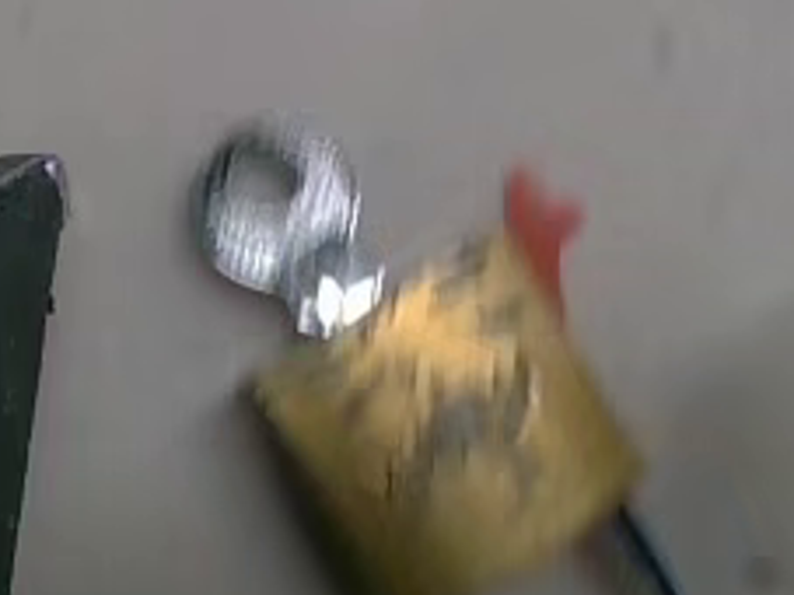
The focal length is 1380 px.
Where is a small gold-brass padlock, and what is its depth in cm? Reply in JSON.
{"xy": [456, 446], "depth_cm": 10.0}
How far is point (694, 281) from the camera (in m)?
0.12
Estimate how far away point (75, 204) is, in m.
0.11
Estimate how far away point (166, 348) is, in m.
0.11
